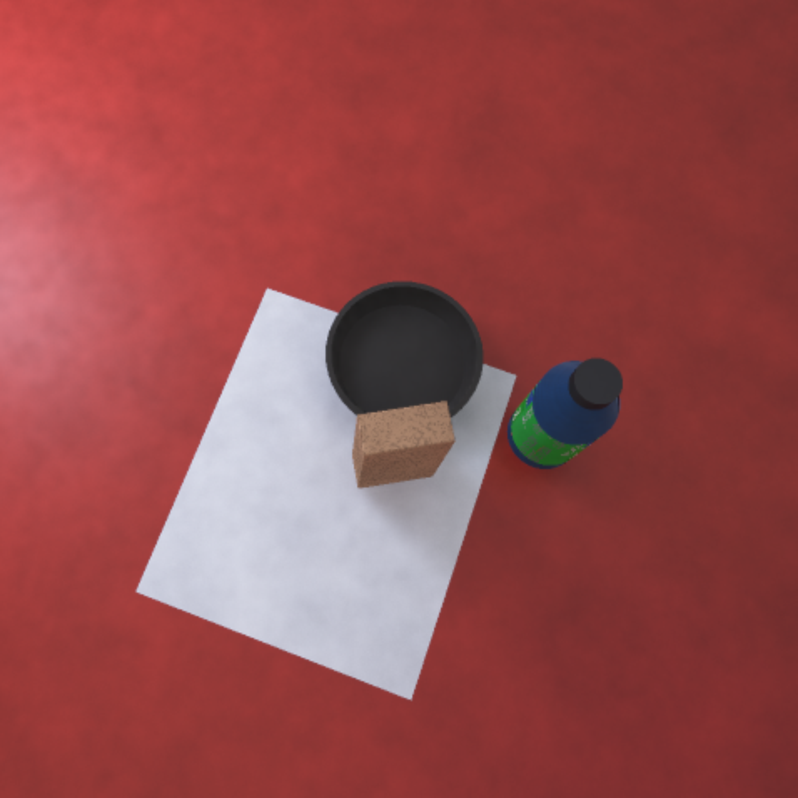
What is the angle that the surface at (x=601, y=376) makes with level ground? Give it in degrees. 0°
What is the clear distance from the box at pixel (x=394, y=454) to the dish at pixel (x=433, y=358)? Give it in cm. 0.6 cm
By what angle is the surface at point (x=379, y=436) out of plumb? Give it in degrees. 90°
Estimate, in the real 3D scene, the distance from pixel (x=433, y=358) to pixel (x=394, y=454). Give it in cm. 14.6 cm
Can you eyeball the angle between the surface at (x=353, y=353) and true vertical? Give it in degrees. 90°
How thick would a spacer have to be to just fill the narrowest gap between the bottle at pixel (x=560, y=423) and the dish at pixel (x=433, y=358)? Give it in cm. 3.4 cm
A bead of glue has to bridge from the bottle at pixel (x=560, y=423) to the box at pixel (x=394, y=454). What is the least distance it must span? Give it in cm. 6.3 cm
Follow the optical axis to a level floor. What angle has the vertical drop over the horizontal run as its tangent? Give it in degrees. 73°
